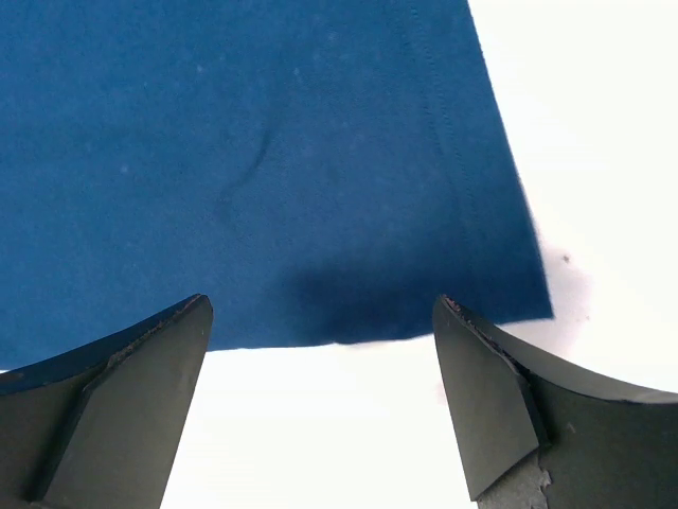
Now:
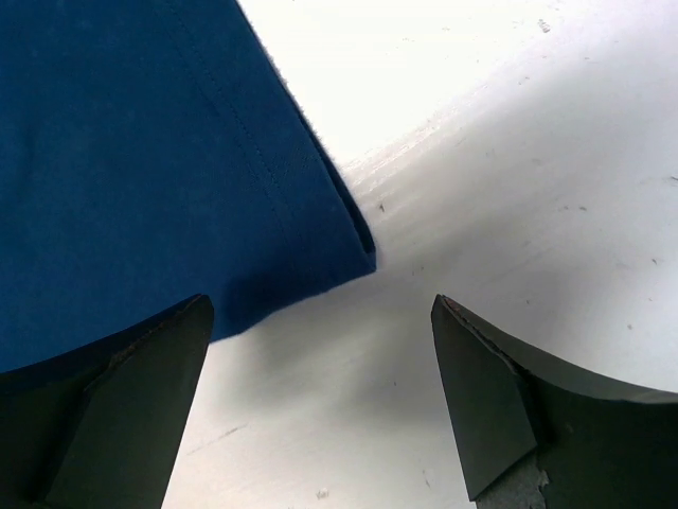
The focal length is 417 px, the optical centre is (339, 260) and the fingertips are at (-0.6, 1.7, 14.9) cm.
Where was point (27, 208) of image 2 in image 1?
[244, 193]
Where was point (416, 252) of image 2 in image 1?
[587, 304]
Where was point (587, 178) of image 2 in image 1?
out of view
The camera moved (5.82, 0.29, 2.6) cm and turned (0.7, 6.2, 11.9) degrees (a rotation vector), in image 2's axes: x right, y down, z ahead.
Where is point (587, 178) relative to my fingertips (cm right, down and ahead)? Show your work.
In image 1: out of view, so can't triangulate
Depth ≈ 13.5 cm
Right of the camera = (x - centre x) · depth / focal length = (587 - 339) · 13.5 / 417 = 8.0 cm
Down from the camera = (y - centre y) · depth / focal length = (178 - 260) · 13.5 / 417 = -2.7 cm
From the fingertips = (right, down, depth) - fingertips = (8.0, -2.7, 13.5) - (-0.6, 1.7, 14.9) = (8.6, -4.4, -1.4) cm
Between the fingers? no
